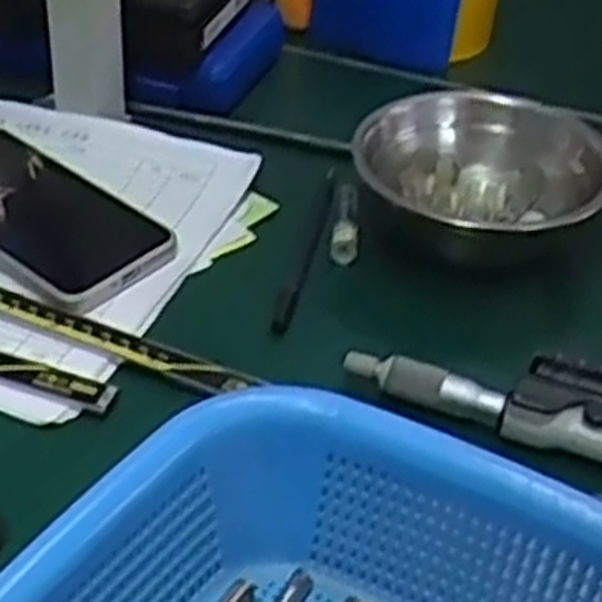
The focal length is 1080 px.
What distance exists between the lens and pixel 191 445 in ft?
1.128

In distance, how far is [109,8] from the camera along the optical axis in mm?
575

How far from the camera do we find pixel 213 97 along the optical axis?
24.50 inches

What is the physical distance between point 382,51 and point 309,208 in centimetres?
17.6

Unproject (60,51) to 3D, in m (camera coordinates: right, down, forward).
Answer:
(-0.130, -0.135, 0.581)

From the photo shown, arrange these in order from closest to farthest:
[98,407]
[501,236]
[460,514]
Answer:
[460,514], [98,407], [501,236]

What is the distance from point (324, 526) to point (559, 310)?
21.6 cm

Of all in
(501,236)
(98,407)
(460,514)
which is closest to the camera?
(460,514)

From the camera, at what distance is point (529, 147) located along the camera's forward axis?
553mm

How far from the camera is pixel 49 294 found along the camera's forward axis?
0.494 metres

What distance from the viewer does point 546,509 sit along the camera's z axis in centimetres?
33.6

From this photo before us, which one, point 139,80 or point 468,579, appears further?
point 139,80

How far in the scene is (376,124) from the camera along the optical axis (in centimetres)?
53.0

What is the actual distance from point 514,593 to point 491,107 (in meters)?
0.274

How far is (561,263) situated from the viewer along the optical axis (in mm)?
539

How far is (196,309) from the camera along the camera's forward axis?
51.5cm

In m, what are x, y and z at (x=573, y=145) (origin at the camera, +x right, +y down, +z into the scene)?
(0.134, -0.076, 0.542)

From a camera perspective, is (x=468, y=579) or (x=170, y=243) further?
(x=170, y=243)

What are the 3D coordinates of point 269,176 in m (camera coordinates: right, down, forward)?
(-0.017, -0.066, 0.576)

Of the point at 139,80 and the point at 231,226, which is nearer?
the point at 231,226

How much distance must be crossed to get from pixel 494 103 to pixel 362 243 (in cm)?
9.6

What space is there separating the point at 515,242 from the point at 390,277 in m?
0.062

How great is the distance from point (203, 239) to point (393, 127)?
10.9 centimetres
